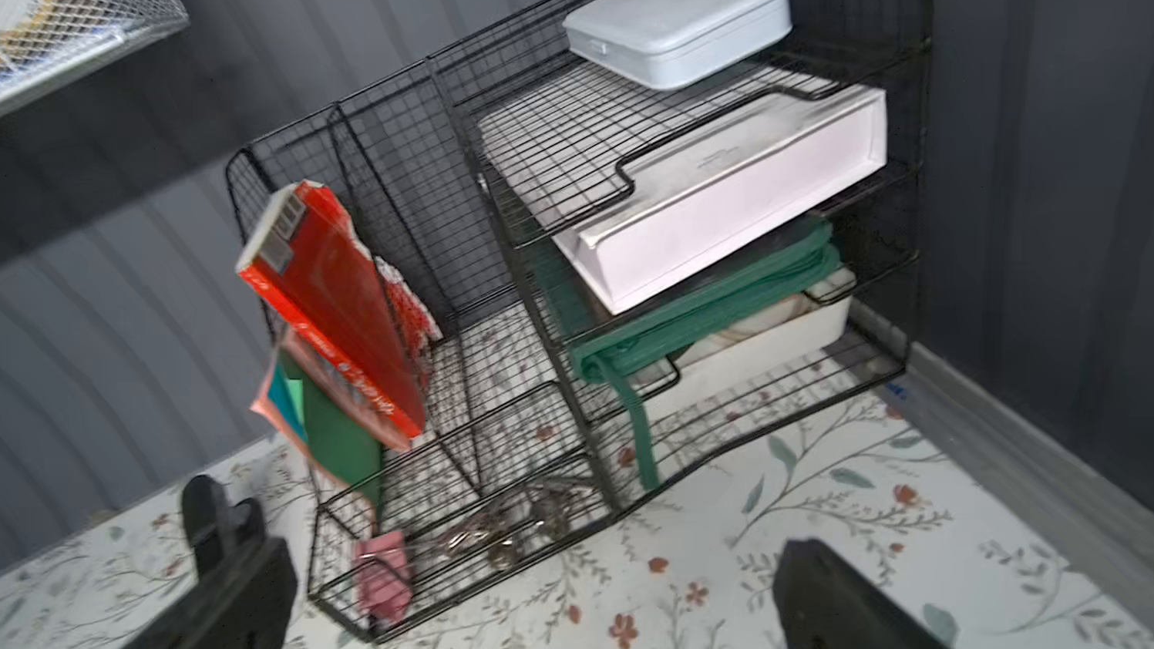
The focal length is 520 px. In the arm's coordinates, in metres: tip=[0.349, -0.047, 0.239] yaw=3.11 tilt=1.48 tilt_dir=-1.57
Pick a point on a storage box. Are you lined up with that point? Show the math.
Storage box: at (666, 30)
Going straight down, the gripper lands: below the image
Offset right in the image ≈ 0.083 m
Offset up in the image ≈ 0.279 m
Image right, in the arm's axes = (cos(yaw), sin(yaw)) = (cos(3.11), sin(3.11)) = (-1.000, 0.032)
Image up, in the arm's axes = (-sin(yaw), cos(yaw)) = (-0.032, -1.000)
Move = offset right · image right + offset up · image up = 0.083 · (-1.000, 0.032) + 0.279 · (-0.032, -1.000) = (-0.092, -0.276) m
Goal = tip + move = (0.349, -0.047) + (-0.092, -0.276) = (0.257, -0.323) m
Distance to move = √((-0.092)² + (-0.276)²) = 0.291 m
Lined up (within 0.02 m)? 0.291 ≥ 0.02, so no
